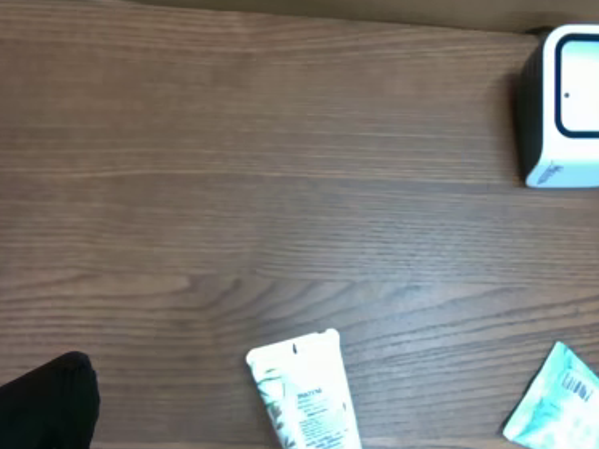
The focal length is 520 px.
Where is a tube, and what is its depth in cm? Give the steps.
Pixel: (297, 366)
Endpoints: (273, 423), (351, 406)
Size in the image = √((351 − 273)² + (423 − 406)²) = 80 px
Real size ≈ 5.9 cm
Distance = focal length × real size / size in the image = 520 × 5.9 / 80 = 38.4 cm
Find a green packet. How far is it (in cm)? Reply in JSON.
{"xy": [574, 422], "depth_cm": 41.4}
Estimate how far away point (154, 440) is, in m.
0.38
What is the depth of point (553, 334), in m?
0.44
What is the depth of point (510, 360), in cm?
42.7
